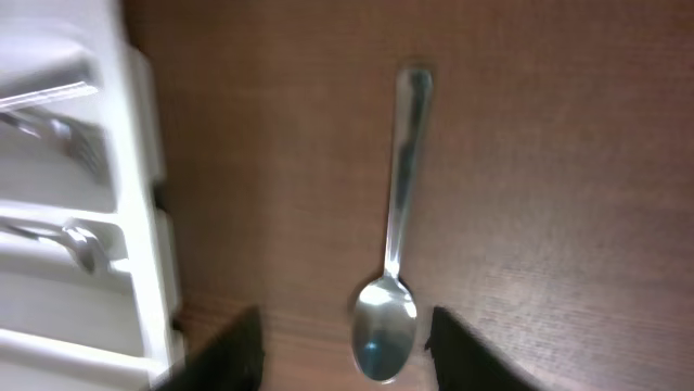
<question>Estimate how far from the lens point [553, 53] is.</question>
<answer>170 mm</answer>
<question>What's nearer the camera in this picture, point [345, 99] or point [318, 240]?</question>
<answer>point [345, 99]</answer>
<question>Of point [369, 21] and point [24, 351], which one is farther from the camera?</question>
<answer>point [24, 351]</answer>
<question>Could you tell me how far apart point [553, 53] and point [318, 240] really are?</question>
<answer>165 mm</answer>
